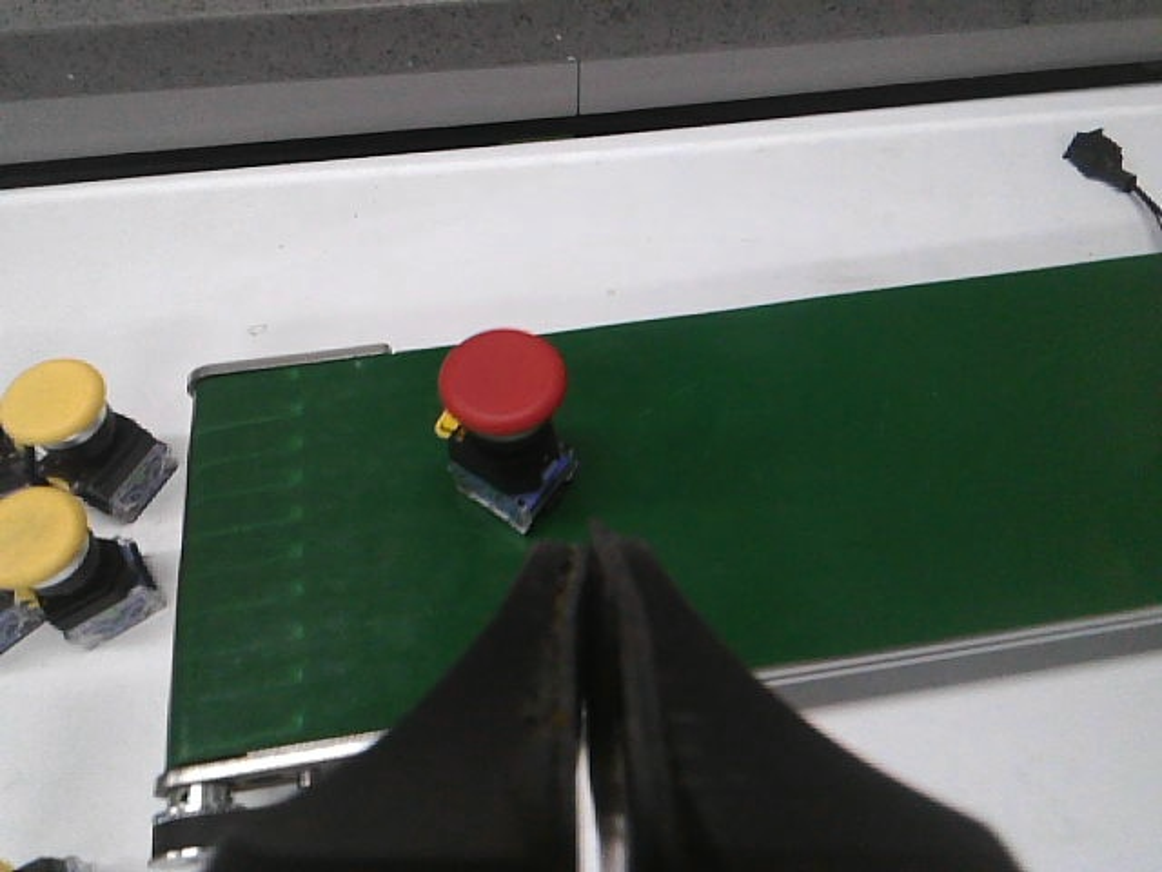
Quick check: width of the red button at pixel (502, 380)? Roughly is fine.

about 39 mm

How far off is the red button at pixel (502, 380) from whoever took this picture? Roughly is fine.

about 270 mm

